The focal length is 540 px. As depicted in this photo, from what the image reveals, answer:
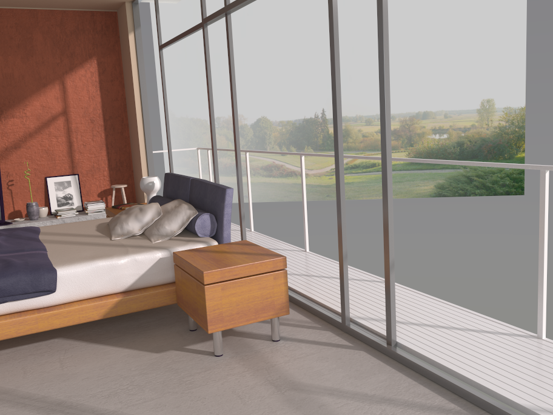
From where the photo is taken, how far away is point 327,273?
4.71m

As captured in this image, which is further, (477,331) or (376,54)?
(376,54)

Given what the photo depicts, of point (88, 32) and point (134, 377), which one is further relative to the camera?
point (88, 32)

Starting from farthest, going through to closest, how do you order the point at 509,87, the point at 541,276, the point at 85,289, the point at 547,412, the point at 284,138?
the point at 284,138 → the point at 509,87 → the point at 85,289 → the point at 541,276 → the point at 547,412

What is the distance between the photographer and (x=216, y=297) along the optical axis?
324 cm

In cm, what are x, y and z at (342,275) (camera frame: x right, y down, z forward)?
(43, 45, 353)

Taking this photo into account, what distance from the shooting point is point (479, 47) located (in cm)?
2205

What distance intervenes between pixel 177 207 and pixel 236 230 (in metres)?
2.52

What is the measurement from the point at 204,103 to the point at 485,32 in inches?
487

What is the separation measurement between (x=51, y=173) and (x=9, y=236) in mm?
3479

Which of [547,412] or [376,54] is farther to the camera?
[376,54]

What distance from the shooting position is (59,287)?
11.5 feet

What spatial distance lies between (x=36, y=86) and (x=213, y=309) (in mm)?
5696

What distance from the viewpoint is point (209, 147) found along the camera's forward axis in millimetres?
25162

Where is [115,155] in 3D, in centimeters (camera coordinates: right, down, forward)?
(-244, -79, 810)

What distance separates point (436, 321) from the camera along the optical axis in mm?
3507

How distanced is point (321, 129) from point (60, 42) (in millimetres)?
17185

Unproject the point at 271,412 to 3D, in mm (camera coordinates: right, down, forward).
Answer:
(-26, 1014, 2669)

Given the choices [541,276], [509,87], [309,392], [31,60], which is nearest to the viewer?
[309,392]

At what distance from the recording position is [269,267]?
133 inches

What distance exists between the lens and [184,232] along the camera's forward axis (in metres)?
4.38

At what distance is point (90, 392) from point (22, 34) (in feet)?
19.9

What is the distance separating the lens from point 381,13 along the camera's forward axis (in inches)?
115
